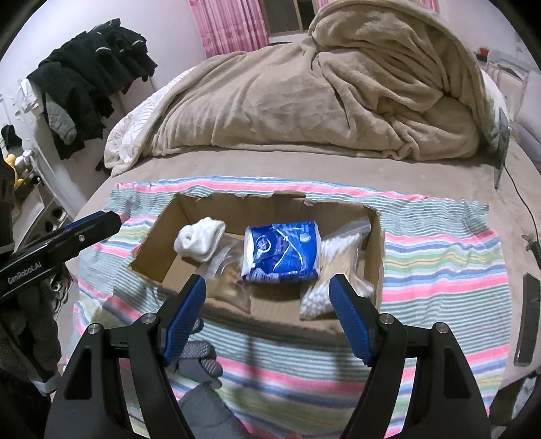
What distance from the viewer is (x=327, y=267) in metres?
0.179

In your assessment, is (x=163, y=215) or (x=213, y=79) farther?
(x=213, y=79)

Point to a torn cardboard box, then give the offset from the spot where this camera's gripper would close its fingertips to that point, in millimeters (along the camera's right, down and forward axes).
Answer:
[271,203], offset (3, -56, 97)

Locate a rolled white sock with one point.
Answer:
(200, 240)

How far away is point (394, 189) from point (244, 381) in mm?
377

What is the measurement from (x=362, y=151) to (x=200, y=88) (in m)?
0.515

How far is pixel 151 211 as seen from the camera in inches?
15.46

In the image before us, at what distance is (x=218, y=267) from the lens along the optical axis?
205 millimetres

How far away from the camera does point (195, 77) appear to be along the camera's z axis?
1.754 feet

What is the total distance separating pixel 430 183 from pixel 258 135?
391 mm

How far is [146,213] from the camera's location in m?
0.391

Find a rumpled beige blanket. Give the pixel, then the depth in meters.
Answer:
[304, 101], 0.374 meters

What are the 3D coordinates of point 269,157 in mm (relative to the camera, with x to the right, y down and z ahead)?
(4, -140, 446)

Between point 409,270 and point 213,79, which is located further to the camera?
point 213,79

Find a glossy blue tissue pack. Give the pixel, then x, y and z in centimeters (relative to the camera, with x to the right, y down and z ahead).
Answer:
(284, 250), at (1.6, 2.6, 18.8)

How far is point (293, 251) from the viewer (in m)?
0.186

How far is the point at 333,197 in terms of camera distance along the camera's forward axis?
0.290m

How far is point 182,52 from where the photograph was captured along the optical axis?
1.782 meters

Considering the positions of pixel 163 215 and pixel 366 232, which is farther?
pixel 163 215

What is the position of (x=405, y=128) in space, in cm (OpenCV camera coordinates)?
(28.2, -19.0, 32.6)

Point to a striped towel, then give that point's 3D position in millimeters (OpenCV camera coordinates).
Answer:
(440, 270), at (198, 57, 173)

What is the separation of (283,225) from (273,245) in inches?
0.95
